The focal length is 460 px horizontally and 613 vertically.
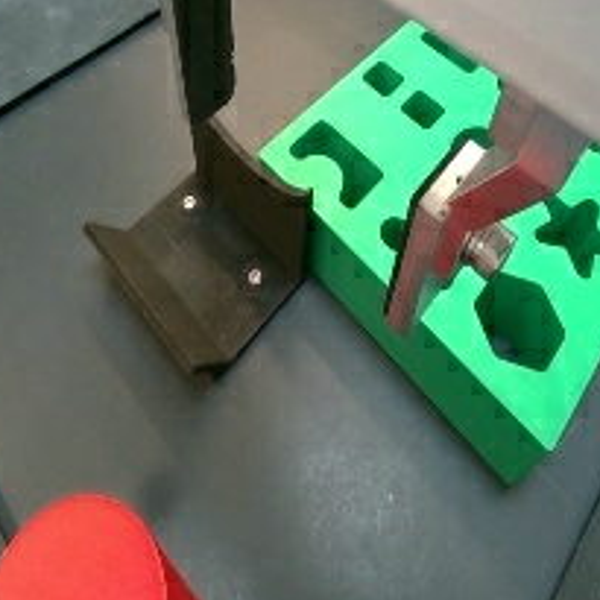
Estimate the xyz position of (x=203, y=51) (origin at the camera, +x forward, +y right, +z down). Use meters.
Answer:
(0.152, -0.033, -0.064)

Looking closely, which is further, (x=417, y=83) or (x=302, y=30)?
(x=302, y=30)

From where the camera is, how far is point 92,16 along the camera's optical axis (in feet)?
1.429

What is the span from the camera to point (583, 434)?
30.8 cm

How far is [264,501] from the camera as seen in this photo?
0.279 meters

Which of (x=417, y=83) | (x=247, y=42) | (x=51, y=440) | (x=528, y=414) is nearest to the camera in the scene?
(x=528, y=414)

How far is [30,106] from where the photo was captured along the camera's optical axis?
409 mm

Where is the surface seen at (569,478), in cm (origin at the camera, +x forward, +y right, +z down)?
(29.6, 16.8, 8.4)

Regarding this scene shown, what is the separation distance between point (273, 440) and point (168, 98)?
0.271 metres

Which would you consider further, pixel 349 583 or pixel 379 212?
pixel 379 212

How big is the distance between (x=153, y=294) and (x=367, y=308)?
14.6 cm

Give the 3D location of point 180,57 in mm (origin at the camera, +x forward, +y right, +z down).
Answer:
(149, -40, -62)

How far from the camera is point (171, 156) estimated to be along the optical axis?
39.2cm

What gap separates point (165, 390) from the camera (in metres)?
0.304

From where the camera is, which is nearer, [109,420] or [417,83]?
[109,420]

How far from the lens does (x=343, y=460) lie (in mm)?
292

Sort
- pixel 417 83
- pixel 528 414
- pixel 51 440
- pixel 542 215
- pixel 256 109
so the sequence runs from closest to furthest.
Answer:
pixel 528 414 → pixel 51 440 → pixel 542 215 → pixel 417 83 → pixel 256 109

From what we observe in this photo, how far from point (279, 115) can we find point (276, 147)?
0.327ft

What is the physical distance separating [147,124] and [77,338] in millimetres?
169

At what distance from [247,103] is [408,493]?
29.1 cm

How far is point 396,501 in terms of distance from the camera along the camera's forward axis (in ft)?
0.933

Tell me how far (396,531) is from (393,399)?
0.063 meters

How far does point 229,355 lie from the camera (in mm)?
310
